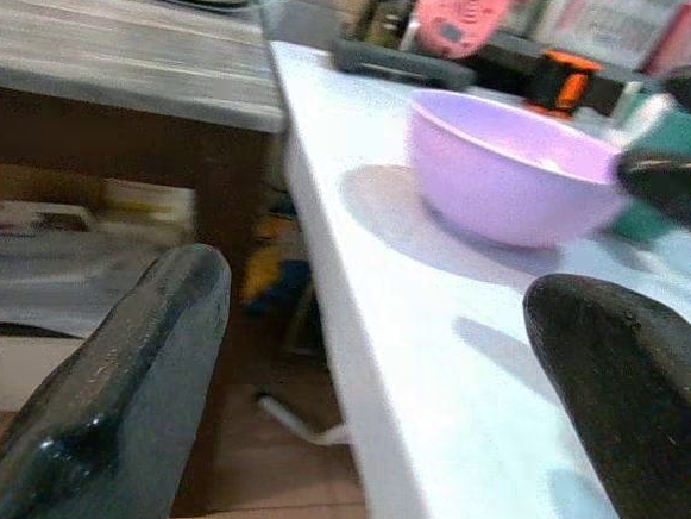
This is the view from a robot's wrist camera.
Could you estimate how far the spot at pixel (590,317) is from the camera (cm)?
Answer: Around 8.2 cm.
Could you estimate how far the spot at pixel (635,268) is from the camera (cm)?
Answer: Around 33.2 cm.
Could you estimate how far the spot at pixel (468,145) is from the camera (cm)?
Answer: Around 24.6 cm.
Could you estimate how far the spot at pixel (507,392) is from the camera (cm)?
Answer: Around 20.0 cm.
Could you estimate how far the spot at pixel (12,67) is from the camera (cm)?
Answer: Around 35.3 cm.
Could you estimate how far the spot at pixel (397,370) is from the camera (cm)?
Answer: Around 19.7 cm.
